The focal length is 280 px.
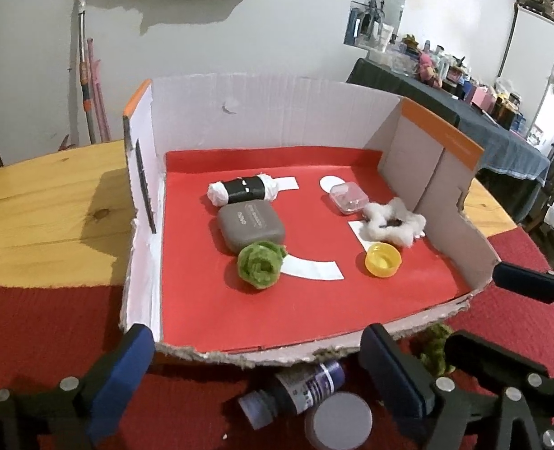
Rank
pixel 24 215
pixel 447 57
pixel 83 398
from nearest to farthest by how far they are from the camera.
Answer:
pixel 83 398 → pixel 24 215 → pixel 447 57

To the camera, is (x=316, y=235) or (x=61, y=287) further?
(x=316, y=235)

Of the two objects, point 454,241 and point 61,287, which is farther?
point 454,241

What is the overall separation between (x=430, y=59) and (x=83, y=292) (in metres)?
1.53

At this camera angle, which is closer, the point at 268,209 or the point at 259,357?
the point at 259,357

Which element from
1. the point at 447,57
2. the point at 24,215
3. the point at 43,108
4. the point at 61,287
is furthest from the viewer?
the point at 447,57

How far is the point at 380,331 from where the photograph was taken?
0.10 m

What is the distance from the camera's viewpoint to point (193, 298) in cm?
17.7

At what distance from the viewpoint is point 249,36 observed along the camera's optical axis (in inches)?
38.84

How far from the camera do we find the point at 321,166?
32.4cm

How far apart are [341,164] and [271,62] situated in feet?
3.36

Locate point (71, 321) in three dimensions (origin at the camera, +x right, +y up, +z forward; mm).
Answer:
(-146, -66, 148)

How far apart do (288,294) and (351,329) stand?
2.00 inches

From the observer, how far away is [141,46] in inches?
34.11

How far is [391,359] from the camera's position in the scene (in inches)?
3.22

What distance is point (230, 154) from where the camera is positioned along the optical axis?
0.28 metres

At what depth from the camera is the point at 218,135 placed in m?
0.27

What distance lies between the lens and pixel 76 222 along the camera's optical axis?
220mm

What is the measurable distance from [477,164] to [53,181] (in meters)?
0.47

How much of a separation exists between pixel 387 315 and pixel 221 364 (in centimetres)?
12.4

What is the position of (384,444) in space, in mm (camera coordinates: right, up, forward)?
(71, -133, 121)

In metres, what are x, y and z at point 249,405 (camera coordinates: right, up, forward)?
(-0.013, -0.092, 0.119)
